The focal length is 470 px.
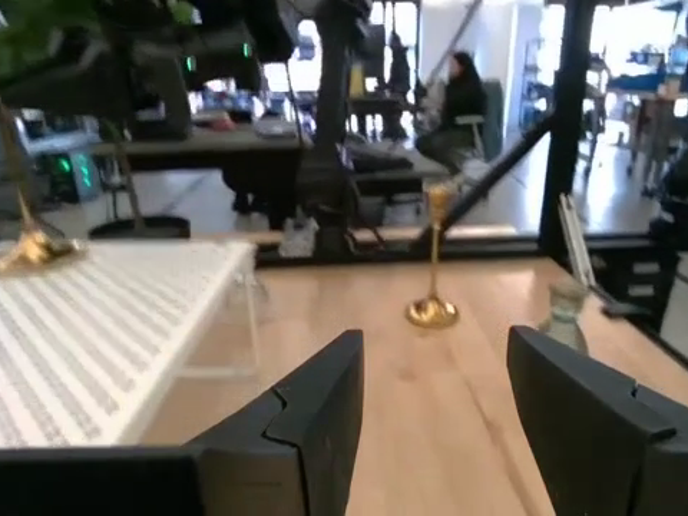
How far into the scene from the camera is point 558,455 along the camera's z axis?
0.254 ft

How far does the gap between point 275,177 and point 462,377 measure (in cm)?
74.2

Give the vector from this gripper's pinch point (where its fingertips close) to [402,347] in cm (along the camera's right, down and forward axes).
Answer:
(4.4, 7.9, 40.1)

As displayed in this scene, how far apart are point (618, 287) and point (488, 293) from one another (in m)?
0.299

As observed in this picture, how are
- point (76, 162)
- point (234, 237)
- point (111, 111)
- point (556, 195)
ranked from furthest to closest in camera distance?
1. point (76, 162)
2. point (234, 237)
3. point (556, 195)
4. point (111, 111)

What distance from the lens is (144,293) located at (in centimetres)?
33.4

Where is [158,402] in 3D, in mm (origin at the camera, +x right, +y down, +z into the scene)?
(-89, 70, 234)

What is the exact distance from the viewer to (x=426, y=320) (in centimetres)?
55.2

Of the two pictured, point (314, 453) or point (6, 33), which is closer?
point (314, 453)

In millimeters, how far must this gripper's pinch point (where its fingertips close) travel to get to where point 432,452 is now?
290

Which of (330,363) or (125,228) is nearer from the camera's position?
(330,363)

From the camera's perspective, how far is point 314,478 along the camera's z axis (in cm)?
6.6

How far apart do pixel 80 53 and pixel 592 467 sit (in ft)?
1.456

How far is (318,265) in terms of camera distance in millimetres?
736

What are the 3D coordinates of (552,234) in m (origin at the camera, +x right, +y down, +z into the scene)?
(0.340, -0.039, 0.725)

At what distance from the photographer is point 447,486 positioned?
0.329 metres

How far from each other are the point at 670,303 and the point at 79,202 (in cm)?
447.9

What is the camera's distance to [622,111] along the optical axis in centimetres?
429.7

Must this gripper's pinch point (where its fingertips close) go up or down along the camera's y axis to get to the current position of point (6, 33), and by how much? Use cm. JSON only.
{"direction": "up", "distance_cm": 22.9}

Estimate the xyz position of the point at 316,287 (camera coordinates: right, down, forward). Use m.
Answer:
(-0.037, 0.042, 0.663)

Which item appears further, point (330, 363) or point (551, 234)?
point (551, 234)

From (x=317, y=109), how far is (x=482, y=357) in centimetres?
42.5

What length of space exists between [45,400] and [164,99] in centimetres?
22.2

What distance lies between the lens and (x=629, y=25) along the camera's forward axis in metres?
4.436

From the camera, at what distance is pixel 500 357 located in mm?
481

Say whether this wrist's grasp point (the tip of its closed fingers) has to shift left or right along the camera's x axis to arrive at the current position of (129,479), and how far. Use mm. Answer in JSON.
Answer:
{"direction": "left", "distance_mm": 37}

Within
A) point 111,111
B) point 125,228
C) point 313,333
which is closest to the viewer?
point 111,111
